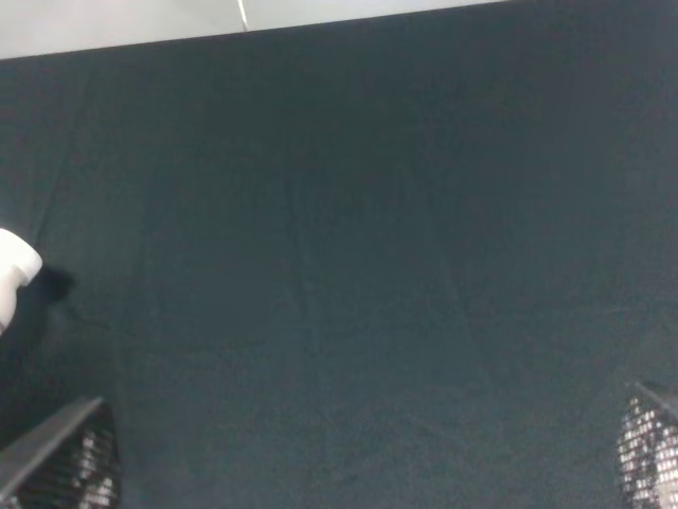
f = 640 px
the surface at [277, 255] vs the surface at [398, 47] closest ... the surface at [277, 255]
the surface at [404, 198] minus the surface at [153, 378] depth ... 8 cm
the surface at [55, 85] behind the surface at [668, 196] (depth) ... 16 cm
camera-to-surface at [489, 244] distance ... 45 cm
